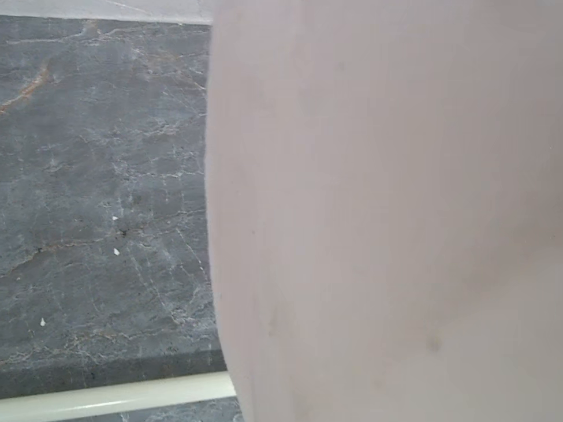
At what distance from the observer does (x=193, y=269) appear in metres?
0.26

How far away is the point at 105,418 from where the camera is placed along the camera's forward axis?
0.691 ft

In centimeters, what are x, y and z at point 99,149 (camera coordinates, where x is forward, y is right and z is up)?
(29.7, -13.8, 4.3)

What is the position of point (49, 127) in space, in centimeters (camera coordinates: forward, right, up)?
(29.8, -17.7, 5.8)

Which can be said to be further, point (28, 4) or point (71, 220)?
point (28, 4)

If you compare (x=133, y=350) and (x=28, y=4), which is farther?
(x=28, y=4)

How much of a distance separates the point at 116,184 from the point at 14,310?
10.1cm

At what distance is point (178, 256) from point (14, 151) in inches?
5.57

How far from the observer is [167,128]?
318 mm

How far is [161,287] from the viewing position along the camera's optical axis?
0.832 ft

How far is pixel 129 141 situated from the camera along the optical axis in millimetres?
305

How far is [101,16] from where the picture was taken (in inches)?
14.44

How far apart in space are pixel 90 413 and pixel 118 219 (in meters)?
0.12

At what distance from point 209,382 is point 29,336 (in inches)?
4.44

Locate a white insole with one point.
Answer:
[502,213]

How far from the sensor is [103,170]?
11.37 inches

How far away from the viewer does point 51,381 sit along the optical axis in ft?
0.70
